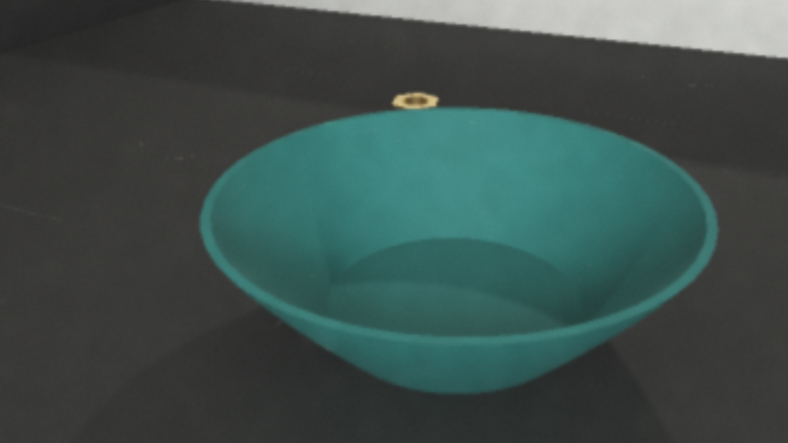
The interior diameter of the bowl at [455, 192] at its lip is 21 cm.
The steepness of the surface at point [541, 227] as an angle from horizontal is 50°.
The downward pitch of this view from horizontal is 28°.
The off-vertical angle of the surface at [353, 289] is 90°.
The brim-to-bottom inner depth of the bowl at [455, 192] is 6 cm.
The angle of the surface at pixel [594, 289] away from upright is 40°.
